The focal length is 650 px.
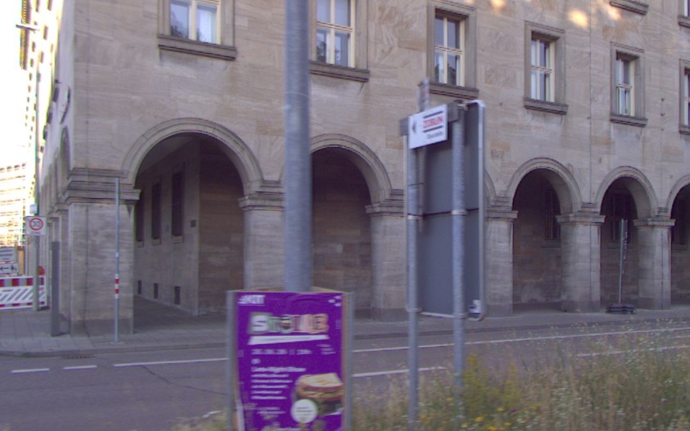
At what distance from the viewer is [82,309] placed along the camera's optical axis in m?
14.3

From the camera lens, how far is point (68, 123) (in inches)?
566

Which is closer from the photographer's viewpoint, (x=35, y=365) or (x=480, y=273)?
(x=480, y=273)

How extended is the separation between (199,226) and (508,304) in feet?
31.5

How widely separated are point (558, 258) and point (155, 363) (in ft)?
48.6

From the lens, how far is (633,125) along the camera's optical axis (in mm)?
22219

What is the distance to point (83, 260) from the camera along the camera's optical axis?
14374mm

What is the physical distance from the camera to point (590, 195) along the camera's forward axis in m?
21.2

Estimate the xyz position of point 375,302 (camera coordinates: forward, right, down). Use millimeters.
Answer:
(17576, 834, 2256)

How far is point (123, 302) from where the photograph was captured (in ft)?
48.2

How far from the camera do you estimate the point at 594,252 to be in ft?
69.3

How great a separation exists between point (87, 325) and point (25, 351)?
2.42 m

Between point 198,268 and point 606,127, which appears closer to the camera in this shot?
point 198,268

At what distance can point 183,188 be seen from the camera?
20.3m

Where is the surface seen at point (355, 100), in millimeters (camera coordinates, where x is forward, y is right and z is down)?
(17437, 299, -2915)

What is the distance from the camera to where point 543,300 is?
2182cm

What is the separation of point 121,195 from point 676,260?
78.7 ft

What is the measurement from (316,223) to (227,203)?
2841mm

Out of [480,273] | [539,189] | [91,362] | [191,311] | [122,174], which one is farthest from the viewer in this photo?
[539,189]

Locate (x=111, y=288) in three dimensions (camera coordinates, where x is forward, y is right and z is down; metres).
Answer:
(13.44, -4.64, 1.41)

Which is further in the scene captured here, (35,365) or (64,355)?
(64,355)

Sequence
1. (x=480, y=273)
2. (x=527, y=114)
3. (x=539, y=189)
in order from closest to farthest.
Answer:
(x=480, y=273) < (x=527, y=114) < (x=539, y=189)

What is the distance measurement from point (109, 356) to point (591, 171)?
16.3 meters
